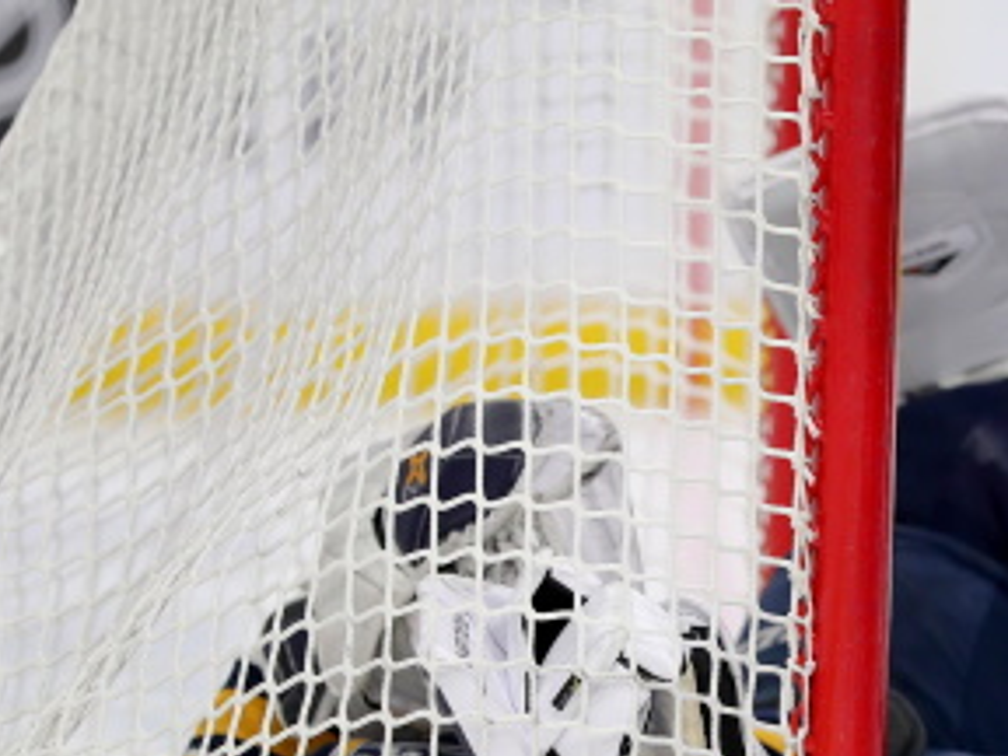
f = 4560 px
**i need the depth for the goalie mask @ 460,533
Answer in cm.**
316.3 centimeters, roughly.

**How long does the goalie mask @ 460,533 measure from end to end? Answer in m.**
0.292 meters or so.

